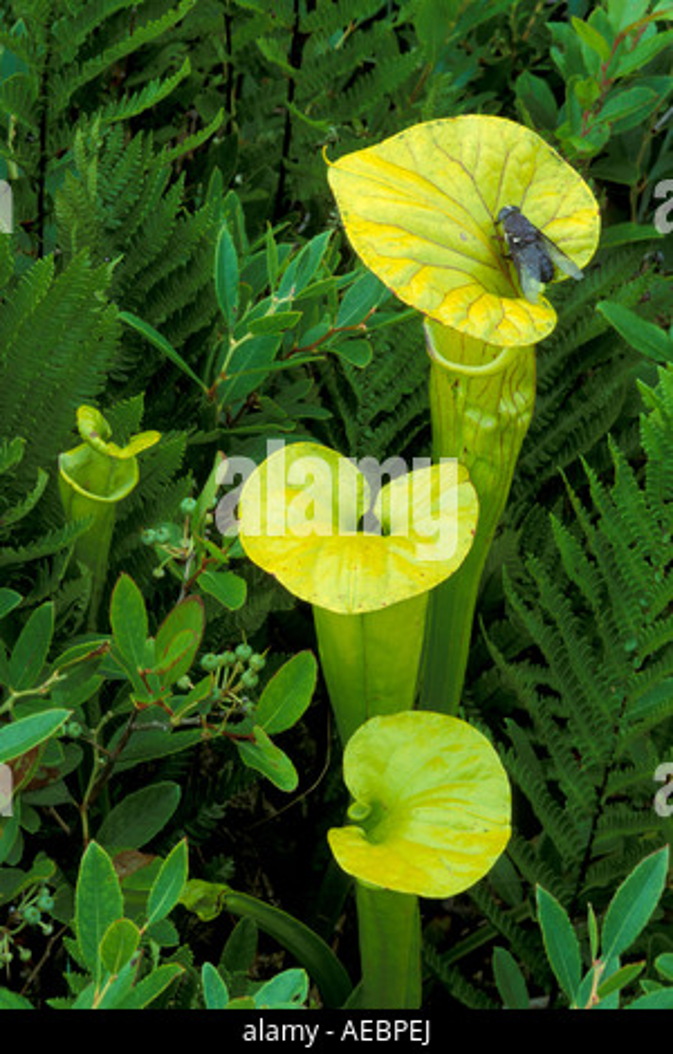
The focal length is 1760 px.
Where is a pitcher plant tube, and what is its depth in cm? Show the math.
Position in the image: (467, 303)
Opposite edges: (454, 712), (467, 115)
Size in the image = √((467 - 454)² + (712 - 115)²) = 597 px
True size ≈ 16.3 cm
Depth = focal length × true size / size in the image = 1760 × 16.3 / 597 = 48.1 cm
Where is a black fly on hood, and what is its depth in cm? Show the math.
Position in the image: (532, 254)
Opposite edges: (505, 205), (550, 279)
Size in the image = √((550 - 505)² + (279 - 205)²) = 87 px
True size ≈ 2.3 cm
Depth = focal length × true size / size in the image = 1760 × 2.3 / 87 = 46.5 cm
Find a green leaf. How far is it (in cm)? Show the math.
Position in the image: (279, 931)
Opposite edges: (191, 880), (351, 983)
Size in the image = √((351 - 191)² + (983 - 880)²) = 190 px
True size ≈ 5.4 cm
Depth = focal length × true size / size in the image = 1760 × 5.4 / 190 = 50.0 cm
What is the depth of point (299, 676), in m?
0.455
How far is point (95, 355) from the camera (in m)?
0.463
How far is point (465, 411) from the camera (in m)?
0.481
